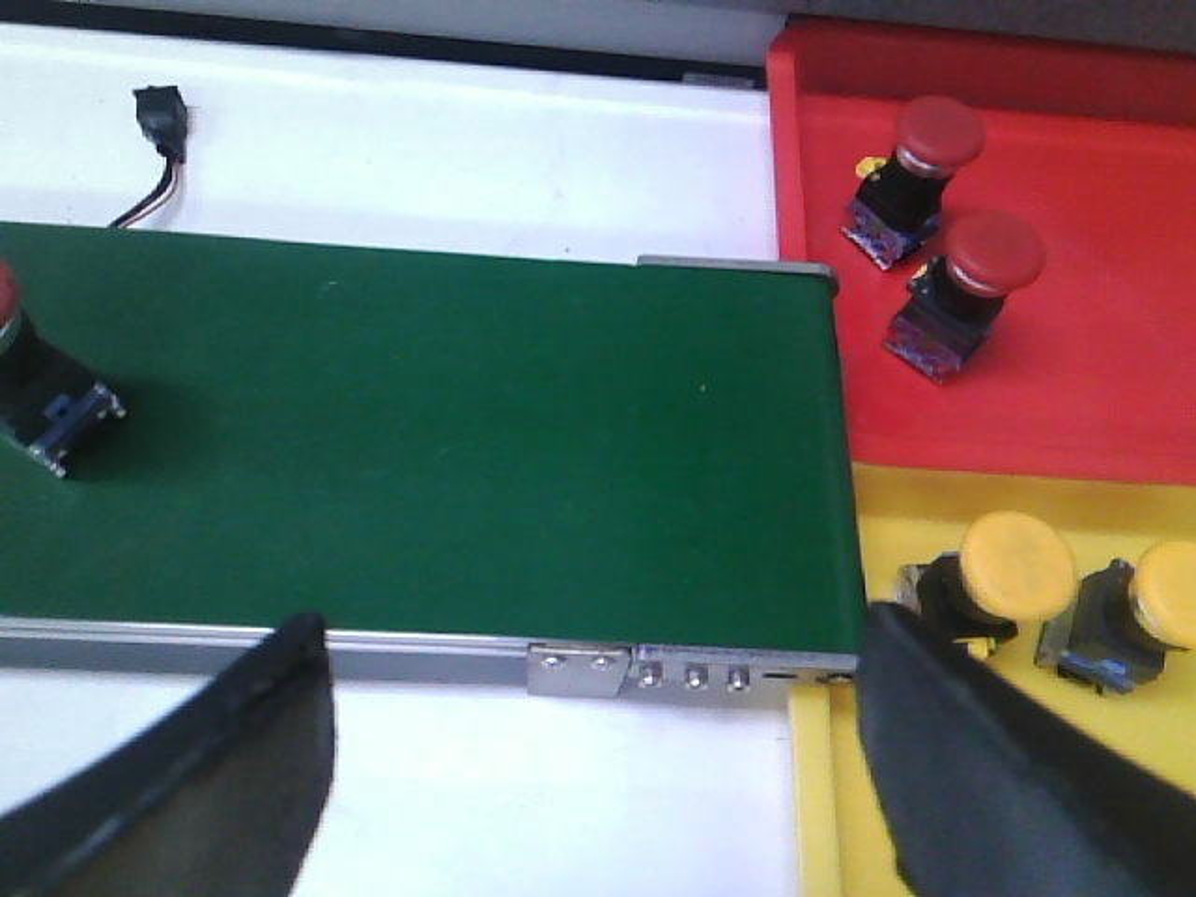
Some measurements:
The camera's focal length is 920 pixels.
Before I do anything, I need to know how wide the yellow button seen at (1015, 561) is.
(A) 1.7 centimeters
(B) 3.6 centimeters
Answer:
B
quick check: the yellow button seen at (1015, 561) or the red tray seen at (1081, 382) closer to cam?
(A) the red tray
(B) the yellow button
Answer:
B
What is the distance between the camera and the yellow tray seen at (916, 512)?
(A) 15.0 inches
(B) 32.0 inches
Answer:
A
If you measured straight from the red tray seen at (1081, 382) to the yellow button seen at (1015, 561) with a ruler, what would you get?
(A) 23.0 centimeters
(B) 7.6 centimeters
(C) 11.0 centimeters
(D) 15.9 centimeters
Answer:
D
